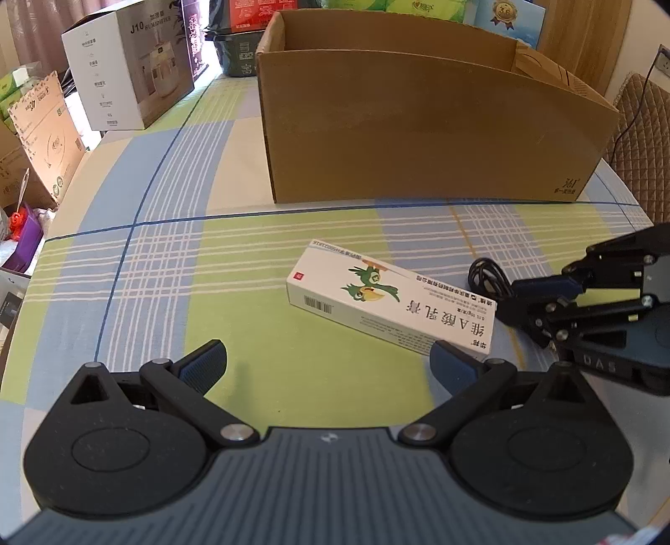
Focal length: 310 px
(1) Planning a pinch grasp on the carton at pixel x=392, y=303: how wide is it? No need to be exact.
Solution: roughly 4 cm
